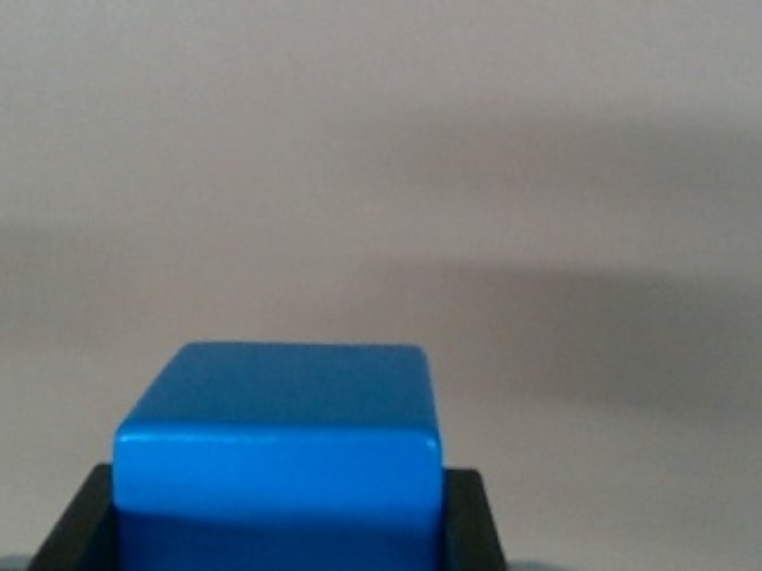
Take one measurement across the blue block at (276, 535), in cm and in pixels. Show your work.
Real span ≈ 4.8 cm
Edges: (119, 533), (440, 539)
Span in the image = √((440 - 119)² + (539 - 533)²) = 321 px
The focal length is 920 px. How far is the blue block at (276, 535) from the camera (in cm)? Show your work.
Distance from the camera = focal length · real span / span in the image = 920 · 4.8 / 321 = 13.8 cm
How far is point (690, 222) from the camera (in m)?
0.355
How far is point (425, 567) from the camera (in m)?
0.134
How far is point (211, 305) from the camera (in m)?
0.375
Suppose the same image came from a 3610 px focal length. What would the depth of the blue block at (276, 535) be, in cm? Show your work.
Distance from the camera = focal length · real span / span in the image = 3610 · 4.8 / 321 = 54.0 cm
